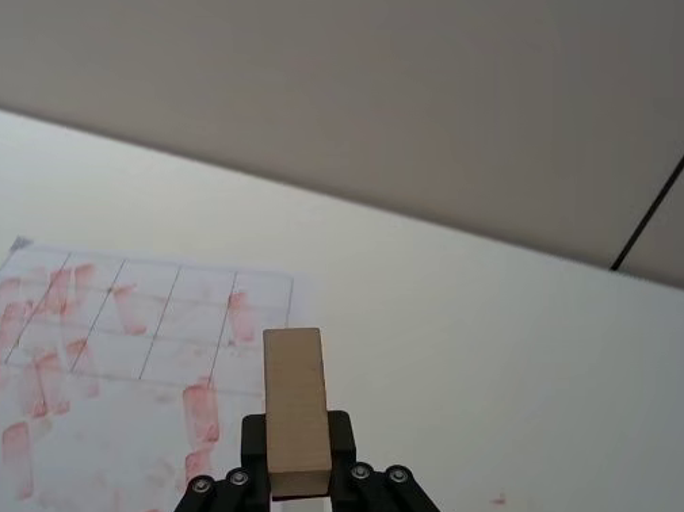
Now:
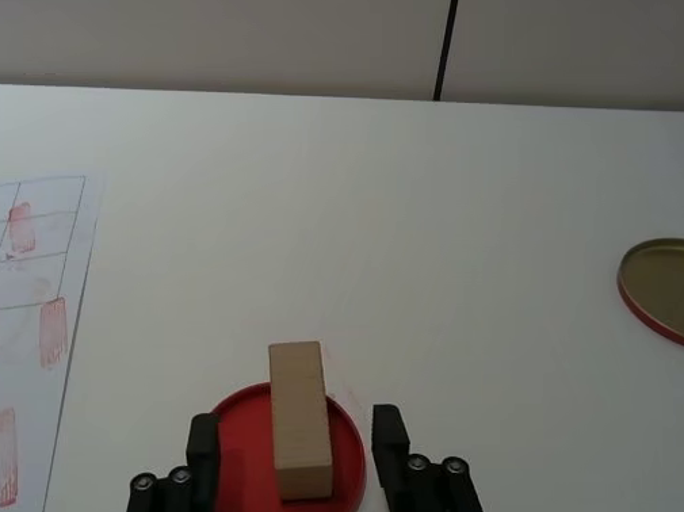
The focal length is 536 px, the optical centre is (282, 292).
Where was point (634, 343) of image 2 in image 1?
out of view
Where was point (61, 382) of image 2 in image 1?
hidden
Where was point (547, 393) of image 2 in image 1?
out of view
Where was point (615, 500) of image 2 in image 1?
out of view
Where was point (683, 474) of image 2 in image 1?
out of view
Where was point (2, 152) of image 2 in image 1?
[220, 237]
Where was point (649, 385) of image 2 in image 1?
out of view
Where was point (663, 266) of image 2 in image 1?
out of view
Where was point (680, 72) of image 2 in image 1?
out of view
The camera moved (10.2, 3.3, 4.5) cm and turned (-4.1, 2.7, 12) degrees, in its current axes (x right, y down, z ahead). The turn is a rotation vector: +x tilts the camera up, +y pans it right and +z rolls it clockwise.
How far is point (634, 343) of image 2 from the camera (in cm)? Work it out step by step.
Match in image 1: out of view, so can't triangulate
Depth ≈ 23.3 cm
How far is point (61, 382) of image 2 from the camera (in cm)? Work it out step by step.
Match in image 1: hidden, so can't triangulate
Depth ≈ 23.5 cm
